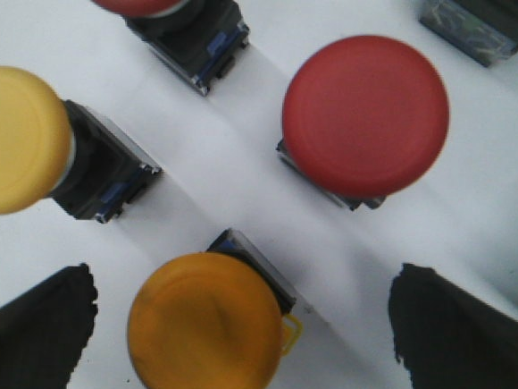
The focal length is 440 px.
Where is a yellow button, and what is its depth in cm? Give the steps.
Position in the image: (14, 130)
Edges: (14, 68), (14, 211)
Apparent span = 211 - 68 = 143 px
Real span: about 3.3 cm
Distance = focal length * real span / apparent span = 440 * 3.3 / 143 = 10.2 cm
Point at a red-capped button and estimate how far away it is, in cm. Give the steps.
Position in the image: (365, 115)
Edges: (282, 117), (448, 117)
Apparent span = 448 - 282 = 166 px
Real span: about 4.0 cm
Distance = focal length * real span / apparent span = 440 * 4.0 / 166 = 10.6 cm
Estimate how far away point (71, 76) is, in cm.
19.2
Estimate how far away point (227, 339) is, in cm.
10.8
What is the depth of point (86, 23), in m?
0.192
